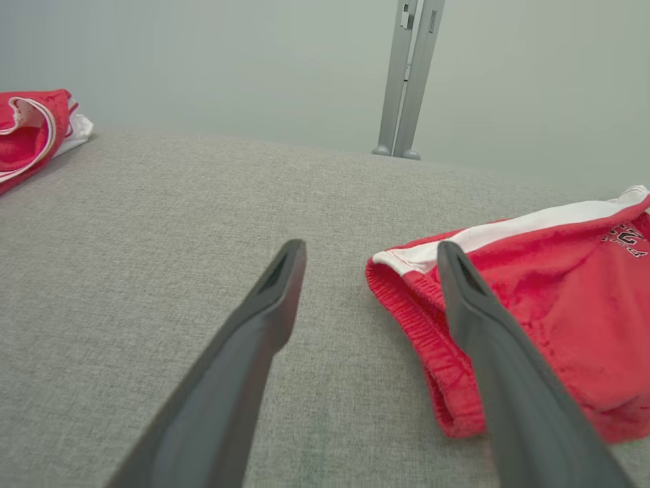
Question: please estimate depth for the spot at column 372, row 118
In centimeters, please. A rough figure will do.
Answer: 67 cm

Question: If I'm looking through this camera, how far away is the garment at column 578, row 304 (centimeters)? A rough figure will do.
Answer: 18 cm

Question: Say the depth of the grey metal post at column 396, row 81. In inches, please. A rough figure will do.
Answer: 24 in

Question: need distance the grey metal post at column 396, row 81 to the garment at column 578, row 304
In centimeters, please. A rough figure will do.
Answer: 56 cm

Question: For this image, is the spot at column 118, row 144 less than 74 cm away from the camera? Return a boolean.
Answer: true

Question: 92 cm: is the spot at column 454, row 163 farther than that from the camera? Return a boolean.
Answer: false

